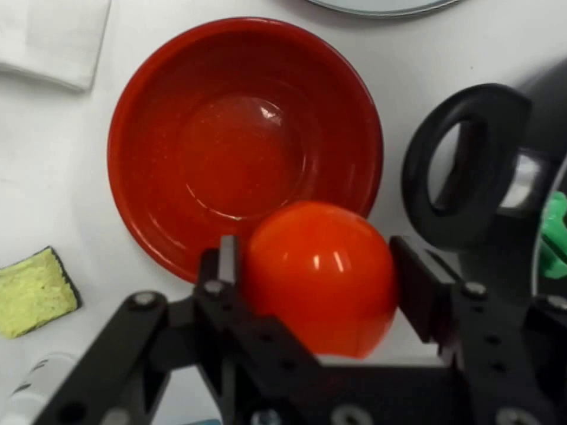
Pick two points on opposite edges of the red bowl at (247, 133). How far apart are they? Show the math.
Physical size: about 15.9 cm
Edges: (110, 185), (366, 89)
Size in the image = sqrt((366 - 110)^2 + (185 - 89)^2) = 273 px
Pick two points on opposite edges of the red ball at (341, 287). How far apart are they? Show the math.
Physical size: about 5.6 cm
Edges: (256, 228), (391, 322)
Size in the image = sqrt((391 - 256)^2 + (322 - 228)^2) = 165 px
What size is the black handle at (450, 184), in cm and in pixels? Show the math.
Physical size: about 7.6 cm
Edges: (425, 239), (496, 84)
Size in the image = sqrt((496 - 425)^2 + (239 - 84)^2) = 170 px
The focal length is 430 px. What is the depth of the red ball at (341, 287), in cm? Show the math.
Depth = focal length * physical size / size in the image = 430 * 5.6 / 165 = 14.6 cm
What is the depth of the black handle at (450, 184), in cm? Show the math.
Depth = focal length * physical size / size in the image = 430 * 7.6 / 170 = 19.2 cm
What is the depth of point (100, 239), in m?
0.327
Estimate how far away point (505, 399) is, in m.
0.077
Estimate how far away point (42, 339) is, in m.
0.343
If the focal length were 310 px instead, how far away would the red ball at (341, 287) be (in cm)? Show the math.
Depth = focal length * physical size / size in the image = 310 * 5.6 / 165 = 10.5 cm
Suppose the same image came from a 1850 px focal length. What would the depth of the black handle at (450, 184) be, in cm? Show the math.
Depth = focal length * physical size / size in the image = 1850 * 7.6 / 170 = 82.7 cm
